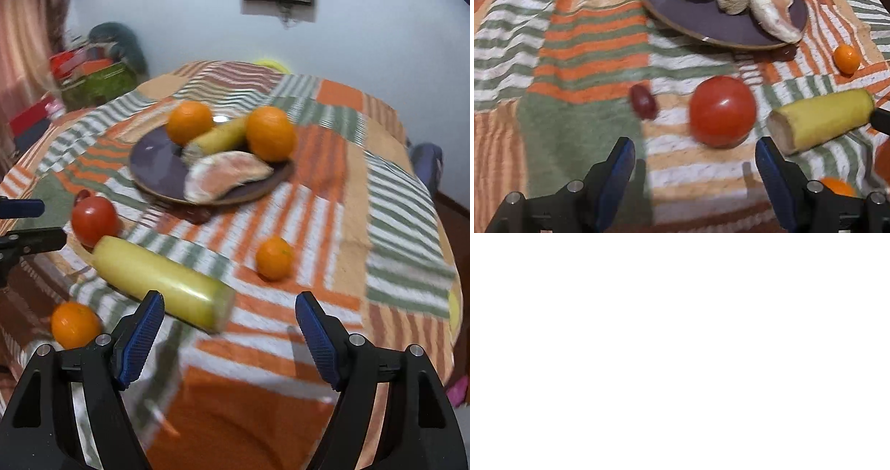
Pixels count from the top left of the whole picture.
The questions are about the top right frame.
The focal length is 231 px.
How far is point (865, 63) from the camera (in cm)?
22.9
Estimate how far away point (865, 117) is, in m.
0.155
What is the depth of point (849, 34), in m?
0.243
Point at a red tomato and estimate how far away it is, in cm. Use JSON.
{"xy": [722, 116], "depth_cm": 13.9}
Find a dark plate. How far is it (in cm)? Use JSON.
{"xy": [681, 10], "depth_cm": 22.6}
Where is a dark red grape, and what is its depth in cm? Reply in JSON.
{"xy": [644, 102], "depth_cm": 16.1}
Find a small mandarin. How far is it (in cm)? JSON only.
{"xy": [846, 59], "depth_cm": 20.5}
